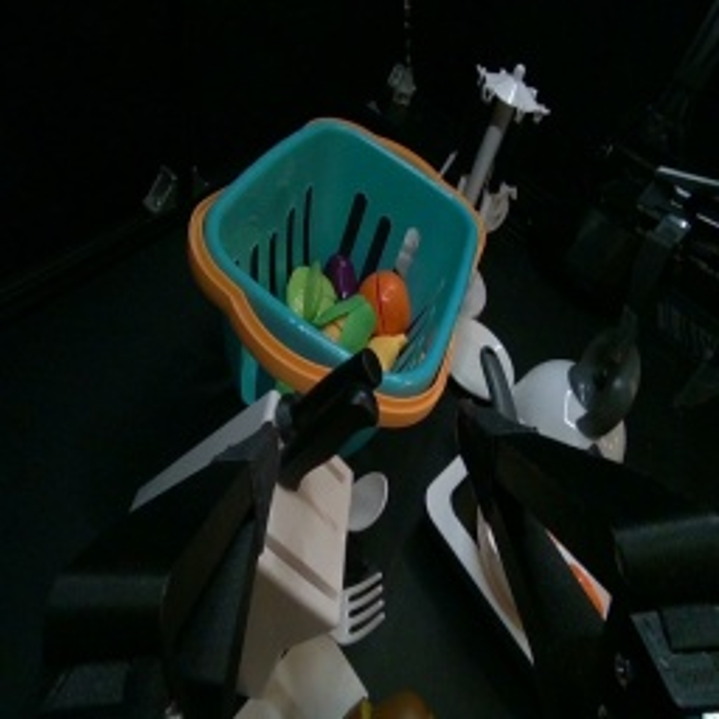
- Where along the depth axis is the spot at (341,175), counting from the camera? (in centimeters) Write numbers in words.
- Forty-four centimetres.
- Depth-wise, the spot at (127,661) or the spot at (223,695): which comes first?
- The spot at (127,661).
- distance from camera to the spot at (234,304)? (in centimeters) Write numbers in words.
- Twenty-nine centimetres.
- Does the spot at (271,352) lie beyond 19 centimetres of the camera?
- Yep.
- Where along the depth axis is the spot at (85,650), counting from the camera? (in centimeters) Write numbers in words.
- Seven centimetres.
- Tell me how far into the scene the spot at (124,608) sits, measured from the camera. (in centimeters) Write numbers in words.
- Seven centimetres.
